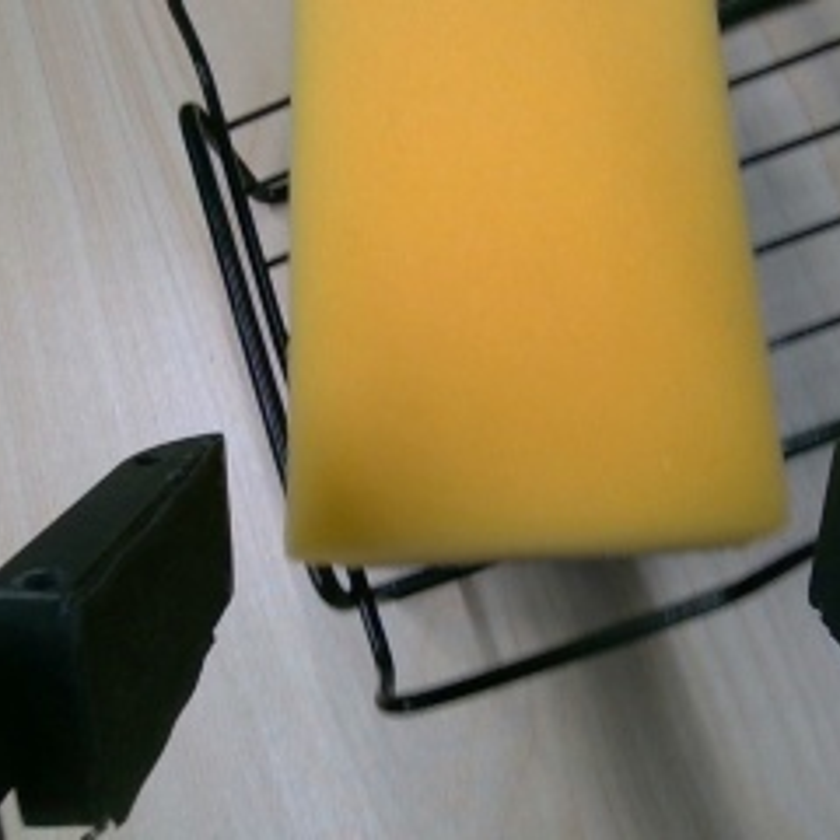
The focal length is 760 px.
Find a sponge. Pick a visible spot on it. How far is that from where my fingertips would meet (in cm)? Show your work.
Where the fingertips would meet: pixel (507, 463), depth ~ 11.2 cm
Sponge: pixel (530, 278), depth ~ 11.3 cm
Ahead = object depth - fingertip depth = 11.3 - 11.2 = 0.1 cm
Right of the fingertips ~ 0.4 cm
Down from the fingertips ~ -2.7 cm
Total distance = sqrt(ahead**2 + right**2 + down**2) = sqrt(0.1**2 + 0.4**2 + (-2.7)**2) = 2.7 cm
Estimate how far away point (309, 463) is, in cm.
11.4
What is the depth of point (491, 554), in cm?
10.8
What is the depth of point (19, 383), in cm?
20.0
